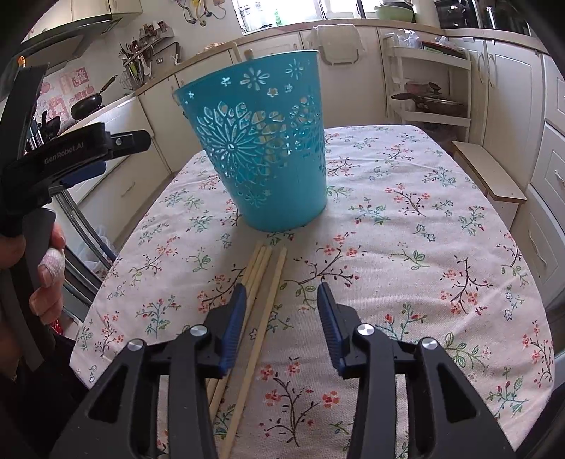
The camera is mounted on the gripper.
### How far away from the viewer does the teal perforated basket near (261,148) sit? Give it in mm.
149 millimetres

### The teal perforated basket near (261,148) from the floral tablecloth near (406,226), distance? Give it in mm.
147 millimetres

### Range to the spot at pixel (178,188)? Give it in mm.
346 millimetres

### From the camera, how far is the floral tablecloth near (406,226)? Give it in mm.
181 millimetres

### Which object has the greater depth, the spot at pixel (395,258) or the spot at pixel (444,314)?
The spot at pixel (395,258)

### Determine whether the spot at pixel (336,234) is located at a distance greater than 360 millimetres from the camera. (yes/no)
No

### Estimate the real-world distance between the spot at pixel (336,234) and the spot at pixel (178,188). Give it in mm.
289 millimetres

